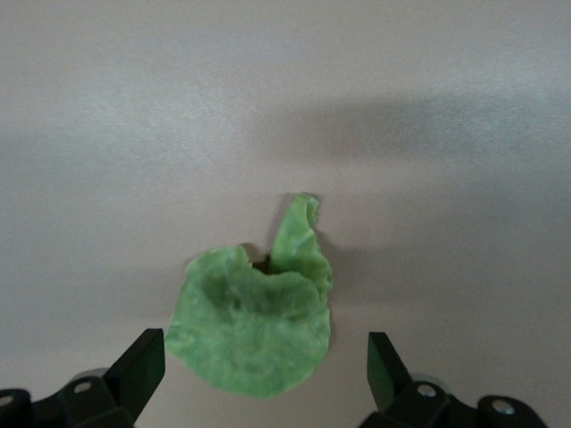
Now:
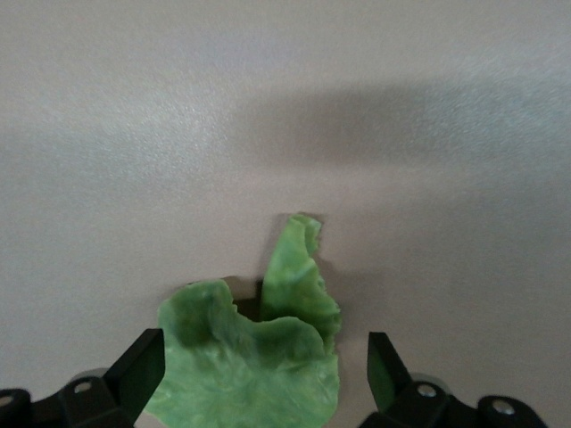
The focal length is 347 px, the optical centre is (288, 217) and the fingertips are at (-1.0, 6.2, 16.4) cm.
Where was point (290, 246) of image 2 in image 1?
[294, 218]
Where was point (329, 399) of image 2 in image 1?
[322, 343]
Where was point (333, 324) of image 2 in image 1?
[326, 283]
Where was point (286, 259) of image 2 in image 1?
[291, 228]
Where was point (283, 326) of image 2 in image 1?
[287, 280]
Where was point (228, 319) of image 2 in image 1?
[243, 276]
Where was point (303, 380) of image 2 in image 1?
[301, 327]
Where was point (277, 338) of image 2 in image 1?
[282, 290]
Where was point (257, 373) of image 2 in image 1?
[265, 319]
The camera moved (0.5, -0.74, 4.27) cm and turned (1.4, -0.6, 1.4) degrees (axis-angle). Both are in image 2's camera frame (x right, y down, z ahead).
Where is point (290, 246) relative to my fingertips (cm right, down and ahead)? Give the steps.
Match in image 1: (294, 218)
Lens distortion: small
Corrected for the turn = (294, 218) rotated by (-1.4, 0.6, -1.4) degrees = (298, 226)
Parallax in y = 226 - 246 = -20 px
Pixels from centre = 226 - 217 = 9 px
Depth = (focal length · move down - pixels from centre · move ahead) / parallax = (347 · (-0.74) - 9 · 4.27) / (-20) = (-256.78 - 38.43) / (-20) = -295.21 / (-20) = 14.8 cm
Right of the camera = (x - centre x) · depth / focal length = (290 - 288) · 14.8 / 347 = 0.1 cm
Down from the camera = (y - centre y) · depth / focal length = (246 - 217) · 14.8 / 347 = 1.2 cm
Offset = (right, down, depth) - fingertips = (0.1, 1.2, 14.8) - (-1.0, 6.2, 16.4) = (1.1, -5.0, -1.6) cm
Would closing now pinch that exact spot? no
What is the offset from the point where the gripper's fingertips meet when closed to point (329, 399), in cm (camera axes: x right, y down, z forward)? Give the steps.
Match in image 1: (322, 343)
Lens distortion: small
Corrected for the turn = (322, 343) rotated by (-1.4, 0.6, -1.4) degrees = (329, 352)
Parallax in y = 352 - 399 = -47 px
Pixels from centre = 352 - 217 = 135 px
Depth = (focal length · move down - pixels from centre · move ahead) / parallax = (347 · (-0.74) - 135 · 4.27) / (-47) = (-256.78 - 576.45) / (-47) = -833.23 / (-47) = 17.7 cm
Right of the camera = (x - centre x) · depth / focal length = (329 - 288) · 17.7 / 347 = 2.1 cm
Down from the camera = (y - centre y) · depth / focal length = (399 - 217) · 17.7 / 347 = 9.3 cm
Offset = (right, down, depth) - fingertips = (2.1, 9.3, 17.7) - (-1.0, 6.2, 16.4) = (3.1, 3.1, 1.3) cm
Would closing now pinch that exact spot? no
